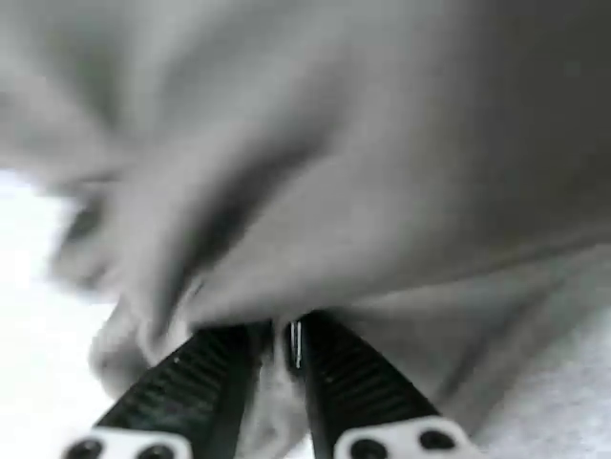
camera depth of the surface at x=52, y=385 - 16.3 cm.
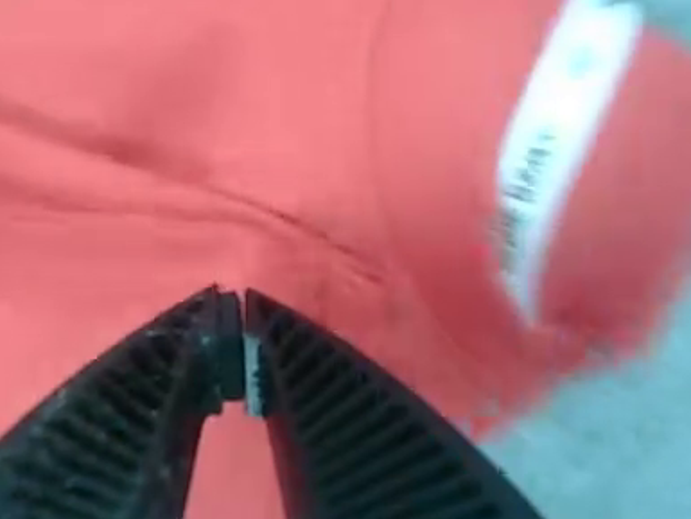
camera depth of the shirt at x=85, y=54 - 13.2 cm.
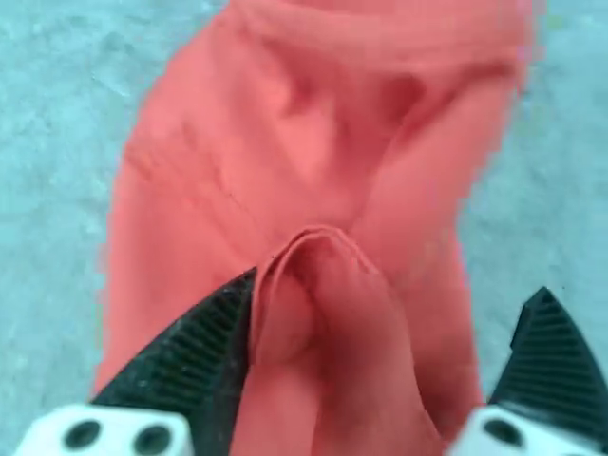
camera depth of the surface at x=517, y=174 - 16.3 cm.
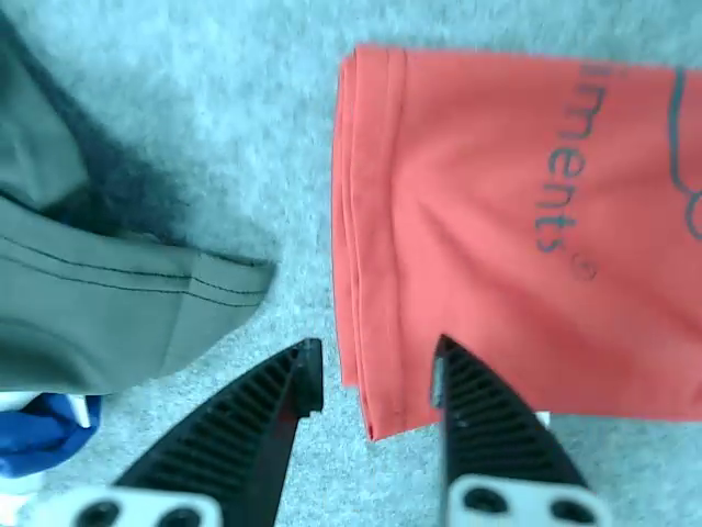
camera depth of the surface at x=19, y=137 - 15.4 cm.
